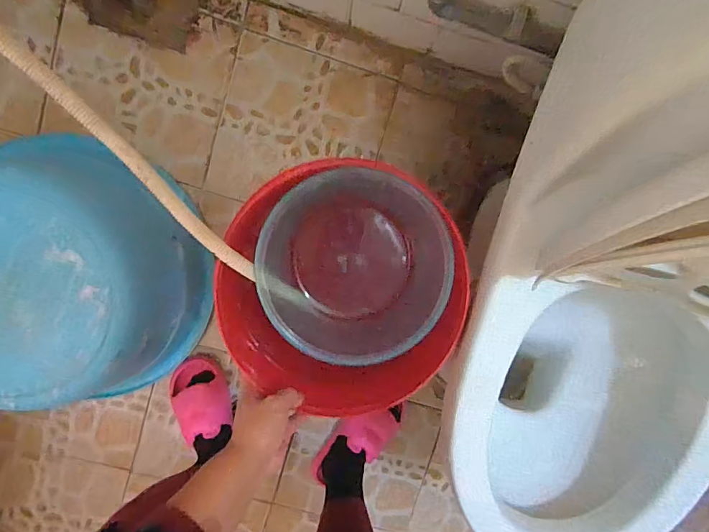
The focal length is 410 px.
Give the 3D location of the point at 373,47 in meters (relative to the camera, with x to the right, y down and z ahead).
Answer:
(0.035, -0.389, 0.739)

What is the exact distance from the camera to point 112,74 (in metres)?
0.724

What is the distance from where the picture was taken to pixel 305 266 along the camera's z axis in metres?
0.549

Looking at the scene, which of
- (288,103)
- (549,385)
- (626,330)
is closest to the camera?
(626,330)

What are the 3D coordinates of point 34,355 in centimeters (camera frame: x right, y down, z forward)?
(-46.4, 13.0, 60.0)

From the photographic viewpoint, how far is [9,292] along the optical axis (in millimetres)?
586

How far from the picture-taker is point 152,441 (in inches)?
32.67

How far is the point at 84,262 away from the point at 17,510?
0.607m

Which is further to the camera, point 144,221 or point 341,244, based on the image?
point 144,221

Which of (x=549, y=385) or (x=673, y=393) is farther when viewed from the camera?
(x=549, y=385)

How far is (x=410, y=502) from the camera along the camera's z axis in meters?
0.885

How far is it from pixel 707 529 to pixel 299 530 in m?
0.880

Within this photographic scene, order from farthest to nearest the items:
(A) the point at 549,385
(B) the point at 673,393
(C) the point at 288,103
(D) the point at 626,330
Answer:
(C) the point at 288,103
(A) the point at 549,385
(D) the point at 626,330
(B) the point at 673,393

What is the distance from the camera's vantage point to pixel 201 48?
73.0 centimetres

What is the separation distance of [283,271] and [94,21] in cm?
57.1

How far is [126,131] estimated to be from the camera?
2.398 feet

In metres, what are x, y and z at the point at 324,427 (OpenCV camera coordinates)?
(-0.064, 0.339, 0.871)

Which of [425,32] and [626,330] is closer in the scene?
[626,330]

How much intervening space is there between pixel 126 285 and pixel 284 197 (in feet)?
1.068

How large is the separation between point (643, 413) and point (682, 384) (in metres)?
0.071

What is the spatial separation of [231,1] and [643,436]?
3.035ft

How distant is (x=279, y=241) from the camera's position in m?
0.536

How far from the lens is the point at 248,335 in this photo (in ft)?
1.757
